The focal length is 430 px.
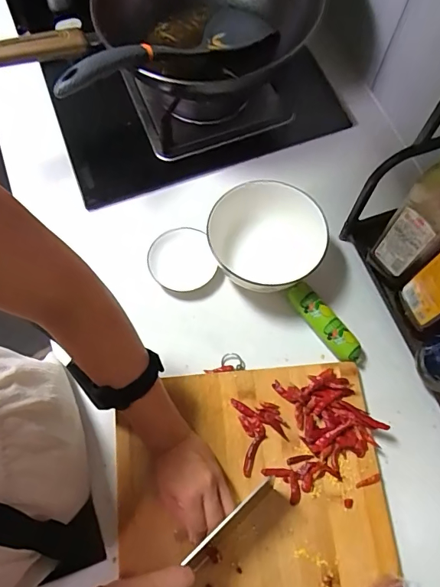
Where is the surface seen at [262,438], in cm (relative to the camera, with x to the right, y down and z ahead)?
(5.1, 17.6, 50.4)

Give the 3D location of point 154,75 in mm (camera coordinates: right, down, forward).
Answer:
(-82, -270, 555)

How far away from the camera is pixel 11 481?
356mm

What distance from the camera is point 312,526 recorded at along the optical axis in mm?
467

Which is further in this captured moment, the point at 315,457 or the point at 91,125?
the point at 91,125

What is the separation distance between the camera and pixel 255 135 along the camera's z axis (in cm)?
71.3

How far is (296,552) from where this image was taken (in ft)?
1.498

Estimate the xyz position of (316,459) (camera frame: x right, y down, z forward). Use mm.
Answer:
(113, 196, 494)

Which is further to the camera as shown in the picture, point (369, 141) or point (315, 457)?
point (369, 141)

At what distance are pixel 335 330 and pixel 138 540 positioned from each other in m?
0.347

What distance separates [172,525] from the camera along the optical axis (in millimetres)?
470

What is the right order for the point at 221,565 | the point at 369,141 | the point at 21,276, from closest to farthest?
the point at 21,276 < the point at 221,565 < the point at 369,141

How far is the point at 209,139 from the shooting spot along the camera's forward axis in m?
0.702

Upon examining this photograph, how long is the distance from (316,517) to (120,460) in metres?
0.238

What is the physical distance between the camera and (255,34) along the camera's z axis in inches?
27.27

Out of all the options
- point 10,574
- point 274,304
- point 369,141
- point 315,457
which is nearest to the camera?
point 10,574

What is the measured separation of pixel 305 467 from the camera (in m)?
0.491

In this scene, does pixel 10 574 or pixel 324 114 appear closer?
pixel 10 574

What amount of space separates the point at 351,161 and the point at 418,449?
0.423m

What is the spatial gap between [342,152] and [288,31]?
186 millimetres

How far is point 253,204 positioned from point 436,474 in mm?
408

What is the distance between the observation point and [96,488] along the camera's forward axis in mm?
494

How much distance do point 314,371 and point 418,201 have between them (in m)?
0.225
